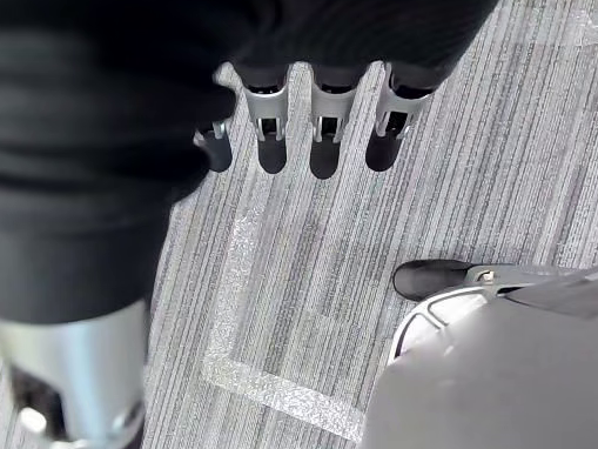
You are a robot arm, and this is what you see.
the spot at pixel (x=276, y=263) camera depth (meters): 0.652
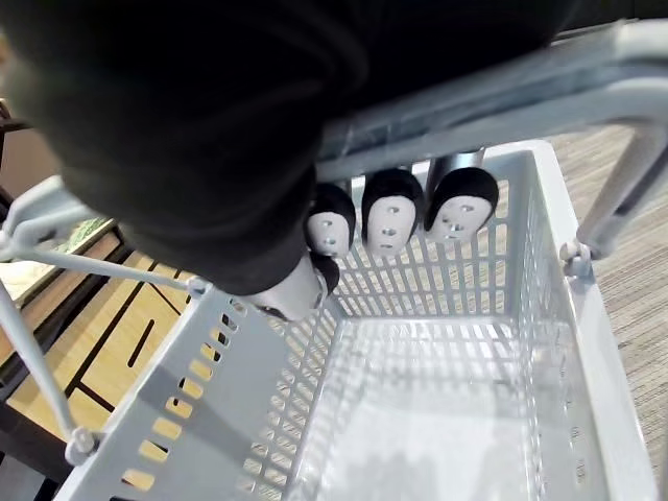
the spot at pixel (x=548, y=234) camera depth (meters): 0.157
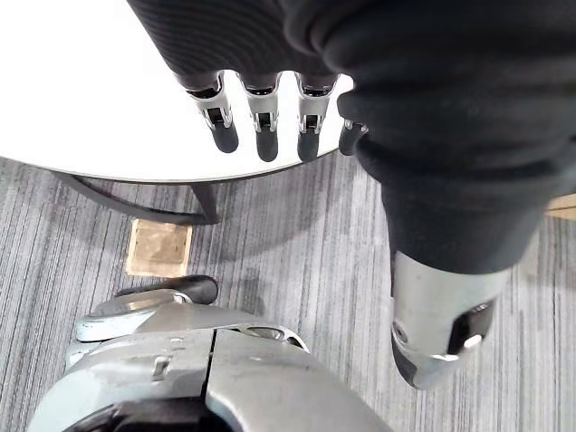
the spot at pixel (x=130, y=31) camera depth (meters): 0.212
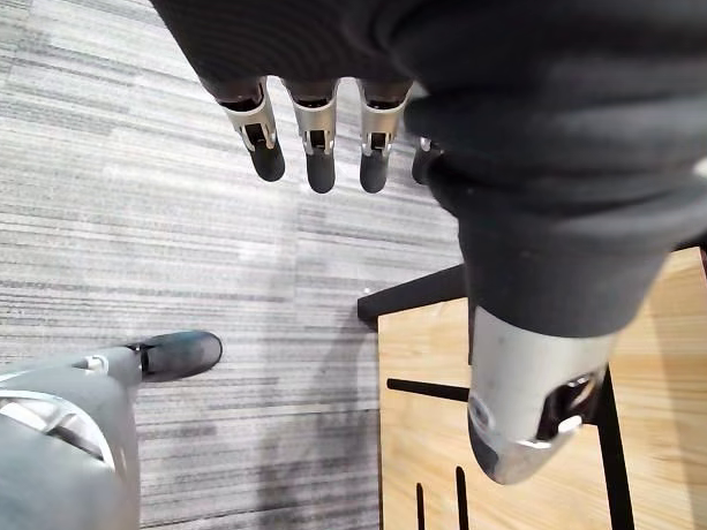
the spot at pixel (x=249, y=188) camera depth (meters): 0.717
